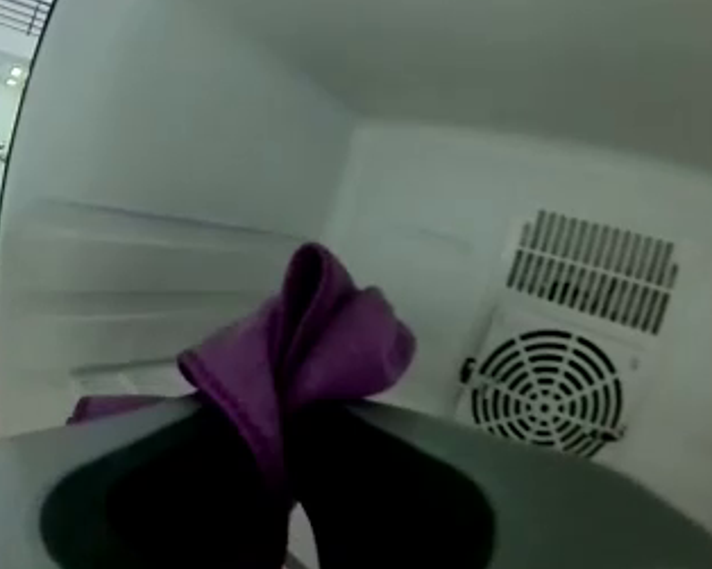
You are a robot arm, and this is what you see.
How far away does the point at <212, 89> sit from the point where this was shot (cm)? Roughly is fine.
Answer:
13
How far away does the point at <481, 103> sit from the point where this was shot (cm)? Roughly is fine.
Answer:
16
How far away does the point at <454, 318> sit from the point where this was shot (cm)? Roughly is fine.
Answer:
22
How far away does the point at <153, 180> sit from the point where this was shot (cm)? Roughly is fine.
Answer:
13
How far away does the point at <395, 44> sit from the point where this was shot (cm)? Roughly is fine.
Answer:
12
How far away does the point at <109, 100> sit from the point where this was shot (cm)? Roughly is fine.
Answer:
10
